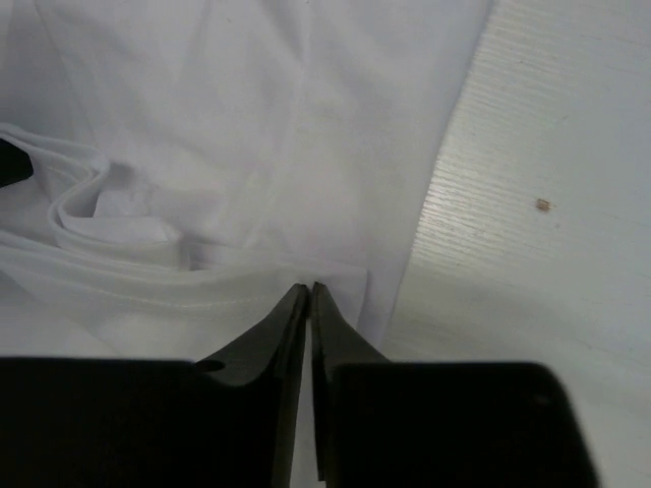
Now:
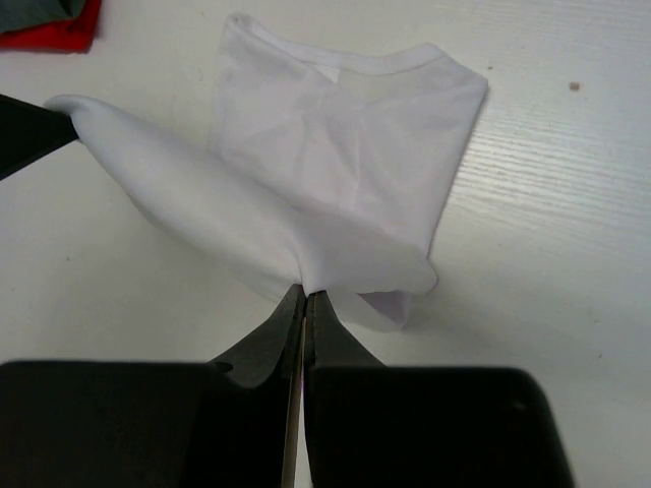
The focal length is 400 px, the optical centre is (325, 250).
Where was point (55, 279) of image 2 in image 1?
out of view
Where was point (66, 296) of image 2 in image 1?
out of view
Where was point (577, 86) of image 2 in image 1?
[543, 207]
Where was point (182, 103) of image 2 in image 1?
out of view
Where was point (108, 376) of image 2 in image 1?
on the gripper
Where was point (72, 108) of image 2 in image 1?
out of view
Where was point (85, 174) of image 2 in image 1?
out of view
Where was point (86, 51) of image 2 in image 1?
out of view
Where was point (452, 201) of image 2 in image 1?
hidden
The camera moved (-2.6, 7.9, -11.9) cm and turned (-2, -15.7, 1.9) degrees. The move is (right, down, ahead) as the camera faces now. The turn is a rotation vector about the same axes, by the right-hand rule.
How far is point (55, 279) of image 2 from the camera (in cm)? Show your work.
Same point in image 1: out of view, so can't triangulate
Depth ≈ 48.3 cm
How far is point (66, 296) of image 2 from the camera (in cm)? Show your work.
Same point in image 1: out of view, so can't triangulate
Depth ≈ 47.6 cm
